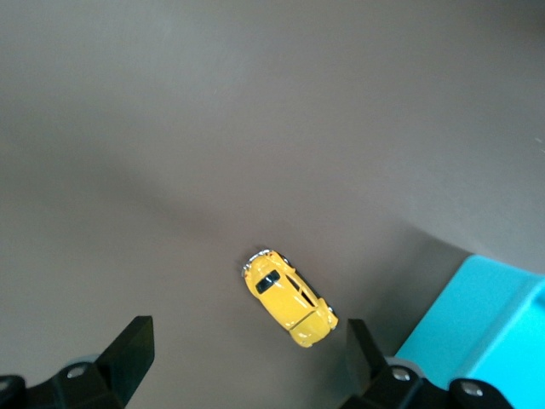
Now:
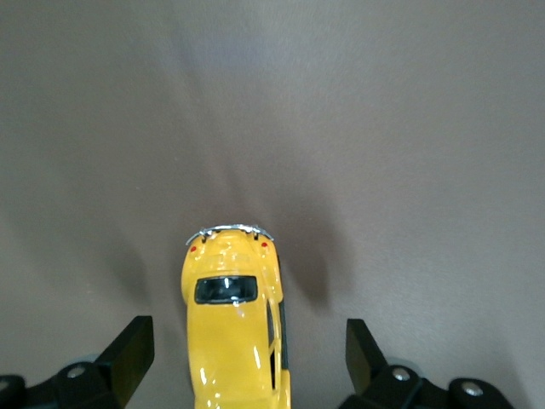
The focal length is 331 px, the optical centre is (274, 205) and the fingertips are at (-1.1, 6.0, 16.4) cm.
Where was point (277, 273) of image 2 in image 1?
[284, 263]
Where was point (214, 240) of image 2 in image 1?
[252, 267]
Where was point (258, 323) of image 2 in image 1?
[288, 285]
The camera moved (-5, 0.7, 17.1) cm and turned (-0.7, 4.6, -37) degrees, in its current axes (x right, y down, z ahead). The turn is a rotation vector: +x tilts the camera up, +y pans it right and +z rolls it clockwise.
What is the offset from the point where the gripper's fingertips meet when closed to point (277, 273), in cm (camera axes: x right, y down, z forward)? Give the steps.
In image 1: (284, 263)
Lens distortion: small
With the camera's turn undone = (284, 263) rotated by (0.7, -4.6, 37) degrees = (223, 245)
Disparity in x = 223 - 277 = -54 px
Pixels from centre = 223 - 274 = -51 px
Depth = (focal length * move right - pixels from centre * move ahead) / disparity = (331 * (-5) - (-51) * 17.1) / (-54) = (-1655 - (-872.1)) / (-54) = -782.9 / (-54) = 14.5 cm
Right of the camera = (x - centre x) * depth / focal length = (277 - 274) * 14.5 / 331 = 0.1 cm
Down from the camera = (y - centre y) * depth / focal length = (273 - 205) * 14.5 / 331 = 3.0 cm
Offset = (right, down, depth) - fingertips = (0.1, 3.0, 14.5) - (-1.1, 6.0, 16.4) = (1.2, -3.0, -1.9) cm
Between the fingers? no
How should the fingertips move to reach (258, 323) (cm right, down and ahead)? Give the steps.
In image 1: (288, 285)
Lens distortion: small
With the camera's turn undone = (288, 285) rotated by (0.7, -4.6, 37) degrees = (213, 265)
Disparity in y = 265 - 323 = -58 px
Pixels from centre = 265 - 205 = 60 px
Depth = (focal length * move down - pixels from centre * move ahead) / disparity = (331 * 0.7 - 60 * 17.1) / (-58) = (231.7 - 1026) / (-58) = -794.3 / (-58) = 13.7 cm
Right of the camera = (x - centre x) * depth / focal length = (258 - 274) * 13.7 / 331 = -0.7 cm
Down from the camera = (y - centre y) * depth / focal length = (323 - 205) * 13.7 / 331 = 4.9 cm
Offset = (right, down, depth) - fingertips = (-0.7, 4.9, 13.7) - (-1.1, 6.0, 16.4) = (0.4, -1.1, -2.7) cm
Between the fingers? maybe
